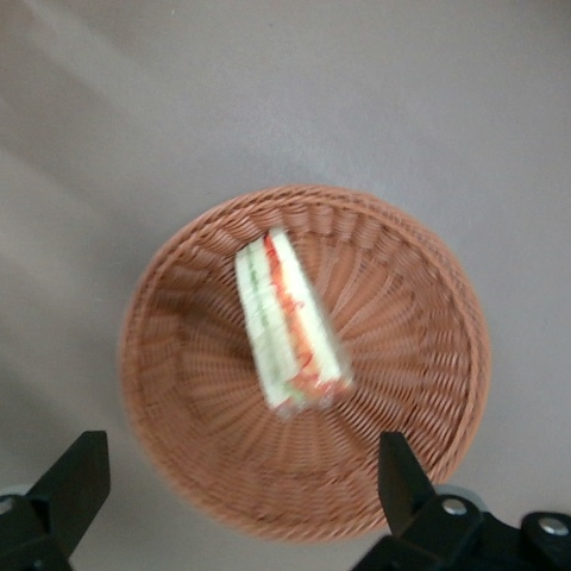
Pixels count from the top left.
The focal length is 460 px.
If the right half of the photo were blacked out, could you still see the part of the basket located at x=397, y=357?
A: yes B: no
B: no
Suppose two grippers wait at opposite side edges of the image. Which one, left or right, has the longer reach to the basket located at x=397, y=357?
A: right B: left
B: left
